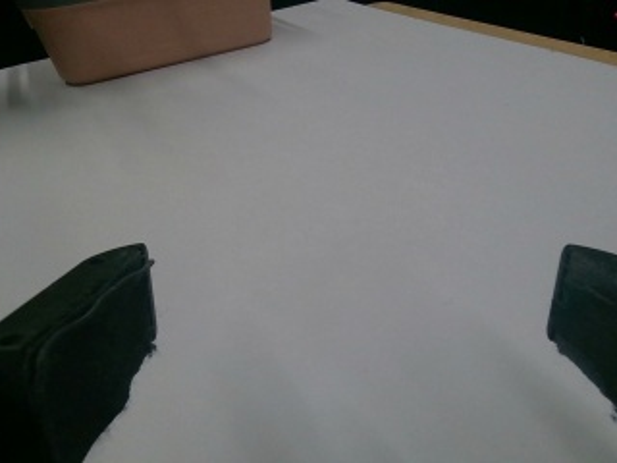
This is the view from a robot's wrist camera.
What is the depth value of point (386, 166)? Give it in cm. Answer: approx. 27.4 cm
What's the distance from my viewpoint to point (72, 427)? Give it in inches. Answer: approx. 2.6 in
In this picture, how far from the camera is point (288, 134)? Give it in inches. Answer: approx. 12.6 in
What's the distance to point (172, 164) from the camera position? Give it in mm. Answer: approx. 297 mm
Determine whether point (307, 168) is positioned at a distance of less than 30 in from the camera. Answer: yes
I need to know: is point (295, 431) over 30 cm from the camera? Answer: no
